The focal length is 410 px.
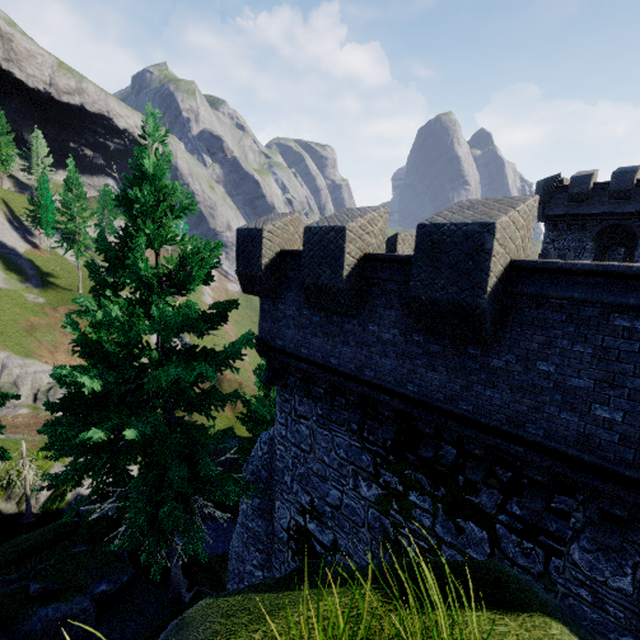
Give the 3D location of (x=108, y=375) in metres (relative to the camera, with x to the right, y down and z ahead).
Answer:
(-4.83, 1.29, 9.14)

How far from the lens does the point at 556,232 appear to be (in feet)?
108

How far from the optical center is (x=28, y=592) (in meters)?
10.2

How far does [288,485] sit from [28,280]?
5442cm

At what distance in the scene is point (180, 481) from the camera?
27.9ft

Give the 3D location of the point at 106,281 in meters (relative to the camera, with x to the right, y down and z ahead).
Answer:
(-5.50, -0.96, 10.42)

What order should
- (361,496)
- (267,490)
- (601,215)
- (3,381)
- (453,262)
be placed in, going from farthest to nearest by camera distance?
(3,381) > (601,215) > (267,490) > (361,496) > (453,262)

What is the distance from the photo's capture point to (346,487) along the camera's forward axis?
993 centimetres

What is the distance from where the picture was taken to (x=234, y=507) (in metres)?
29.7

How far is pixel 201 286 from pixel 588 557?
242 ft

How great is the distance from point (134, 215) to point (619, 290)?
9.80 meters

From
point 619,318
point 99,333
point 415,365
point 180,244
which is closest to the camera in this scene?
point 619,318

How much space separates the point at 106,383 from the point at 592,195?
112 ft

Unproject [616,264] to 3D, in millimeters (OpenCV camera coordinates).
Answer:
(3714, -688, 5232)

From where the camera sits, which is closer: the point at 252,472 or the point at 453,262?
the point at 453,262

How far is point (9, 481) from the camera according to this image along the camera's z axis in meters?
22.0

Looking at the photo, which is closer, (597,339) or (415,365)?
(597,339)

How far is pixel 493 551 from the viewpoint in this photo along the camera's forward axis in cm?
709

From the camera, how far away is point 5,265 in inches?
1983

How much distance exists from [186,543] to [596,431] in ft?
30.2

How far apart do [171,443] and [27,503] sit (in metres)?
16.5

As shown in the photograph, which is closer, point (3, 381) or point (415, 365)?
point (415, 365)

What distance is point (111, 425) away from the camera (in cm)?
868
